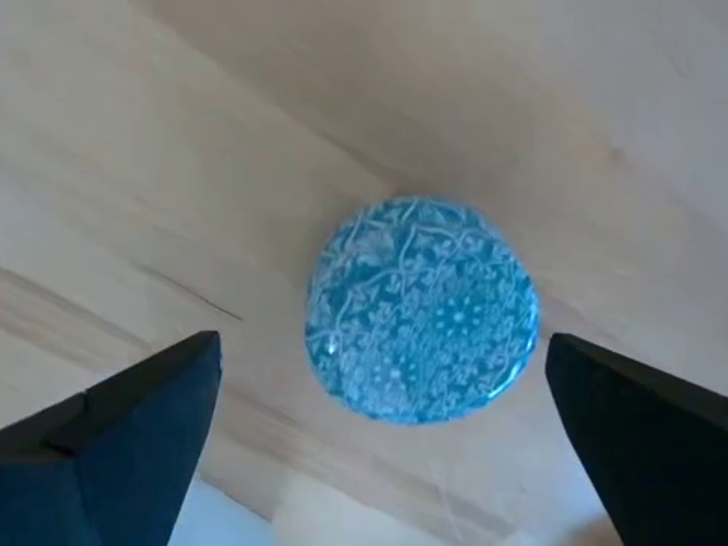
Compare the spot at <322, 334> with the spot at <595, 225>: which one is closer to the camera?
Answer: The spot at <322, 334>.
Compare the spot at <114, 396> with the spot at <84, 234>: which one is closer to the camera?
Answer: The spot at <114, 396>.
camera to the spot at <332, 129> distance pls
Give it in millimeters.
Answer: Depth: 139 millimeters.
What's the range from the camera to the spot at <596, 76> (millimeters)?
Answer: Looks like 136 millimeters.
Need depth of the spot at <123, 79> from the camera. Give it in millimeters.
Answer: Looks like 130 millimeters.
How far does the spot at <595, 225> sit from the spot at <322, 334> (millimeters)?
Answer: roughly 94 millimeters
